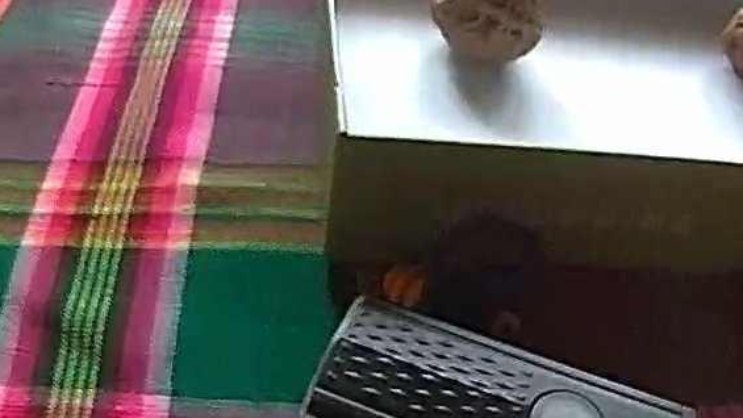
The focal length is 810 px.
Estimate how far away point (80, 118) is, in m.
0.191
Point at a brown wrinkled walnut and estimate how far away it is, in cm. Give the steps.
Position in the image: (485, 5)
Edge pixels: (431, 11), (539, 11)
Apparent size = 539 - 431 = 108 px
Physical size ≈ 3.0 cm
Distance = focal length · physical size / apparent size = 810 · 3.0 / 108 = 22.5 cm
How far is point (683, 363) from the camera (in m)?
0.177
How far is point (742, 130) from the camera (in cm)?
23.9
